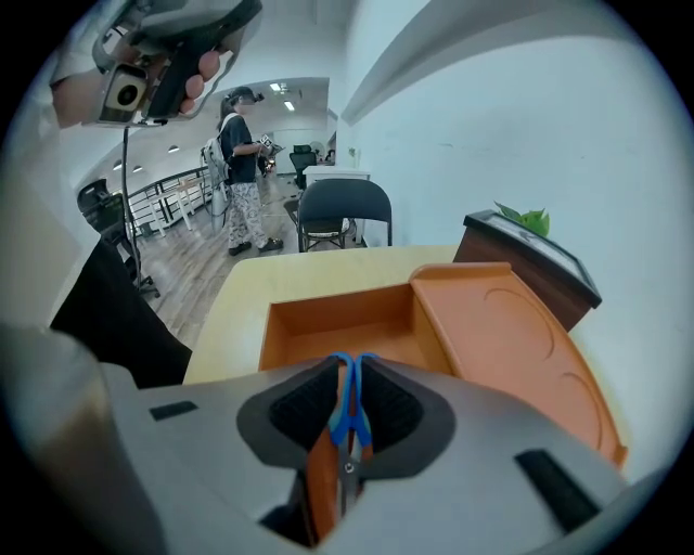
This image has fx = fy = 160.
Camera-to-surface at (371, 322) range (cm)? 18.3
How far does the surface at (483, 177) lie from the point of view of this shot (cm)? 36.3
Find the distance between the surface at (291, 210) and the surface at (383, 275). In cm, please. 96.1
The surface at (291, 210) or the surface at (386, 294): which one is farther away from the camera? surface at (291, 210)
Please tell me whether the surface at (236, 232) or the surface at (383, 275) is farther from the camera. surface at (236, 232)
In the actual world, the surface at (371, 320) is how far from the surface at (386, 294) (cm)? 4.2
